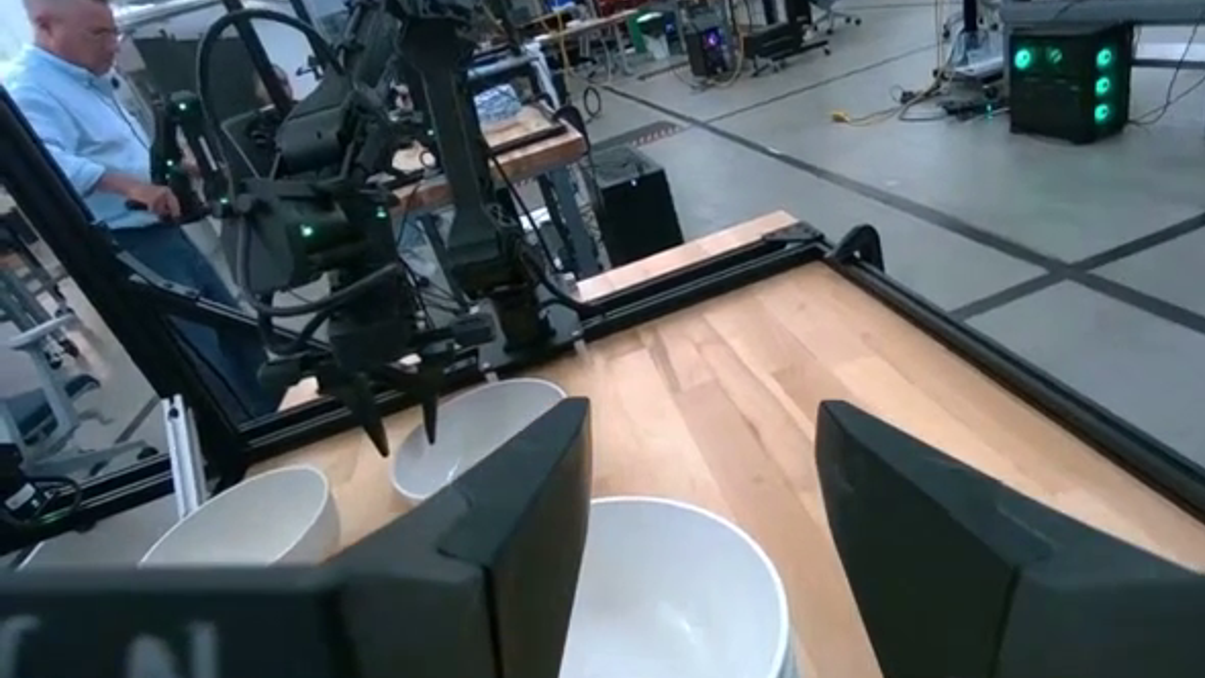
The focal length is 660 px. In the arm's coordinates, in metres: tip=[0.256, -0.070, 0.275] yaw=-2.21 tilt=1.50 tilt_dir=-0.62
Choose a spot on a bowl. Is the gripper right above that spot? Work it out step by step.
Bowl: at (679, 630)
Spot straight below the gripper: below the picture
Offset right in the picture ~ -0.063 m
Offset up in the picture ~ 0.167 m
Picture right, in the arm's axes = (cos(yaw), sin(yaw)) = (cos(-2.21), sin(-2.21)) = (-0.597, -0.803)
Picture up, in the arm's axes = (-sin(yaw), cos(yaw)) = (0.803, -0.597)
Move = offset right * picture right + offset up * picture up = -0.063 * (-0.597, -0.803) + 0.167 * (0.803, -0.597) = (0.172, -0.049) m
Goal = tip + move = (0.256, -0.070) + (0.172, -0.049) = (0.428, -0.119) m
Distance to move = sqrt(0.172**2 + (-0.049)**2) = 0.179 m
Lined up (within 0.02 m)? 0.179 >= 0.02, so no
